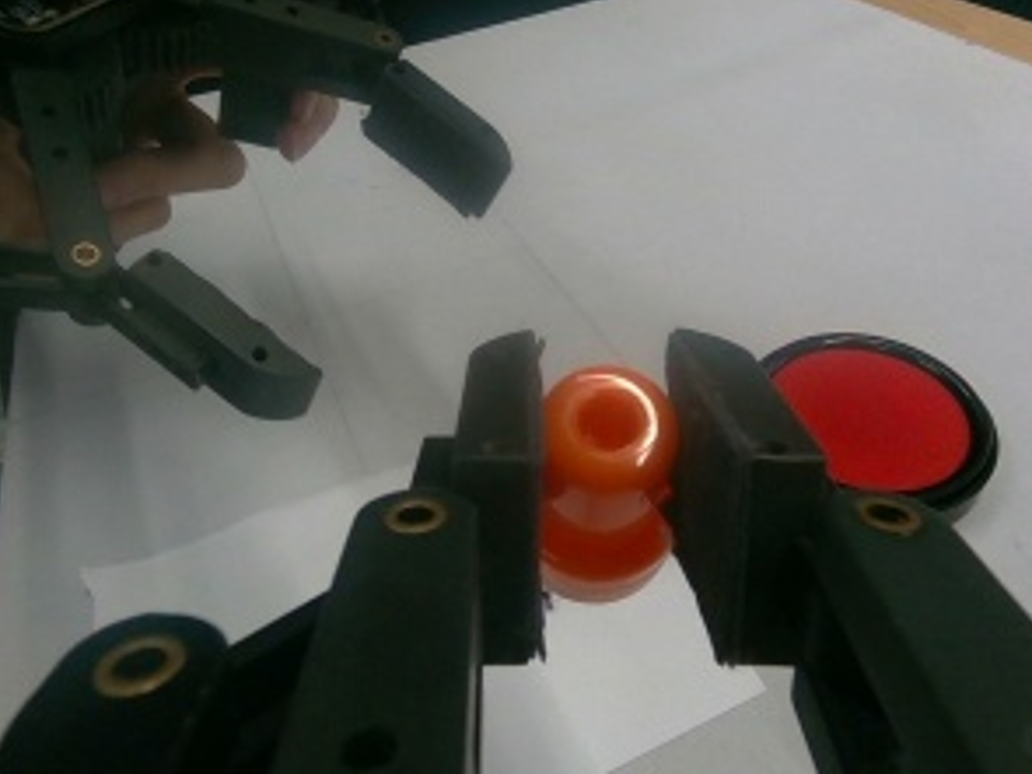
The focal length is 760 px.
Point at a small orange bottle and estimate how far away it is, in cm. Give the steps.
Location: (606, 411)
Endpoints: (606, 601), (614, 370)
Apparent size = sqrt((614 - 606)^2 + (601 - 370)^2) = 231 px
Actual size: about 3.1 cm
Depth = focal length * actual size / apparent size = 760 * 3.1 / 231 = 10.2 cm
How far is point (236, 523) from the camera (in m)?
0.22
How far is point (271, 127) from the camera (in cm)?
20.5
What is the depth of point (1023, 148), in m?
0.34
